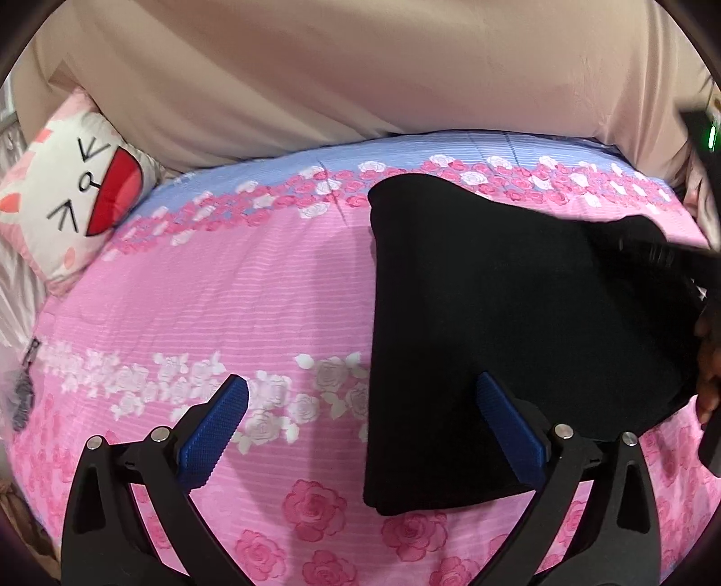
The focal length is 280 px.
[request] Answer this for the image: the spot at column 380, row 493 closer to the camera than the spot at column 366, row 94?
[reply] Yes
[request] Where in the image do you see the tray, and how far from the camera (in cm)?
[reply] Tray not visible
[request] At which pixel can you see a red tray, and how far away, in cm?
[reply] Red tray not visible
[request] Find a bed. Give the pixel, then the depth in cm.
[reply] column 225, row 293, 23.6cm
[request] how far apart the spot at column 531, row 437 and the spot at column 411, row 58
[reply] About 38.0cm
